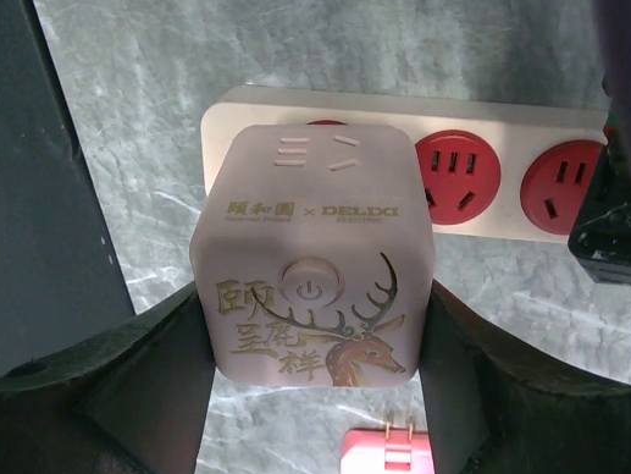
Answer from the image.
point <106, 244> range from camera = 0.242 m
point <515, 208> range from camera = 0.177 m
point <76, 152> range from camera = 0.221 m
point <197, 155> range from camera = 0.215 m
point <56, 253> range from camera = 0.247 m
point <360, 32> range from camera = 0.181 m
